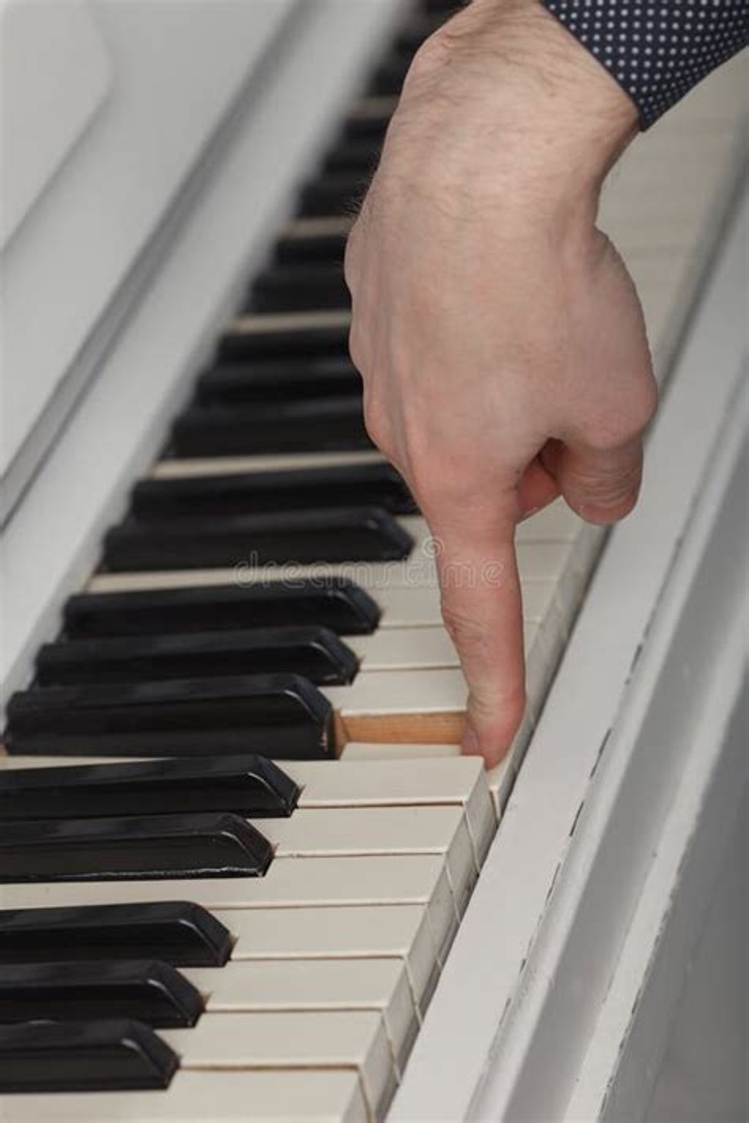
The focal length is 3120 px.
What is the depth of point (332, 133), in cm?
116.5
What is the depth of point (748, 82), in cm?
114.8
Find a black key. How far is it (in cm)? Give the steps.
Location: (198, 656)
Opposite edges: (37, 662), (353, 653)
Apparent size = sqrt((353 - 37)**2 + (662 - 653)**2) = 316 px
True size ~ 9.3 cm
Distance = focal length * true size / apparent size = 3120 * 9.3 / 316 = 91.8 cm
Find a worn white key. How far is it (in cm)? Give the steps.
Location: (365, 575)
Opposite edges: (90, 585), (564, 570)
Apparent size = sqrt((564 - 90)**2 + (585 - 570)**2) = 474 px
True size ~ 14.5 cm
Distance = focal length * true size / apparent size = 3120 * 14.5 / 474 = 95.4 cm
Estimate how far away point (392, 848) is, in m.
0.832
